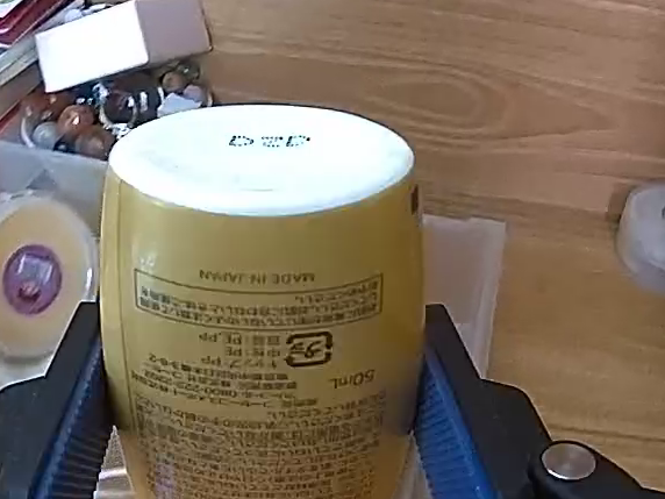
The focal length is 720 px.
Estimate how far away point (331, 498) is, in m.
0.096
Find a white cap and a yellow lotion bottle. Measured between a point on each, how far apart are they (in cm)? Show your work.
White cap: pixel (224, 158), depth ≈ 9.3 cm
Yellow lotion bottle: pixel (257, 233), depth ≈ 8.1 cm
Difference across the image ≈ 0.9 cm
Depth difference = 9.3 - 8.1 = 1.2 cm
Total distance = √(difference across the image² + depth difference²) = √(0.9² + 1.2²) = 1.5 cm
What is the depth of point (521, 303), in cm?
34.0
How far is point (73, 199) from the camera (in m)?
0.339
